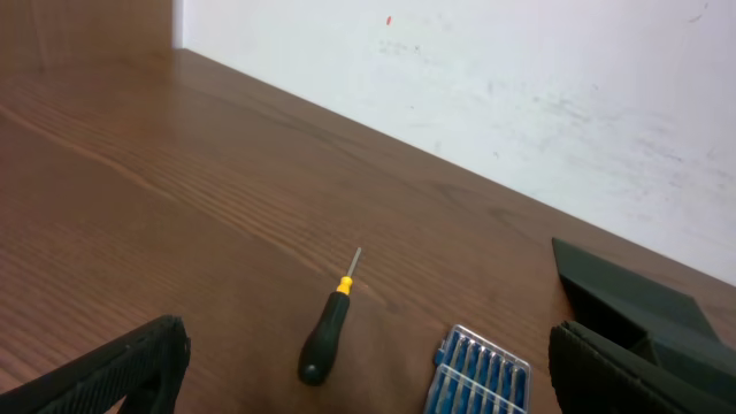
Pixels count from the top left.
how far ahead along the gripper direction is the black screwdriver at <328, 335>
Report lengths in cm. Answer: 12.9
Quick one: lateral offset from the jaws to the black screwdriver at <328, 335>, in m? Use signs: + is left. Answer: 0.030
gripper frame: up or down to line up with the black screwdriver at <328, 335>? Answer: down
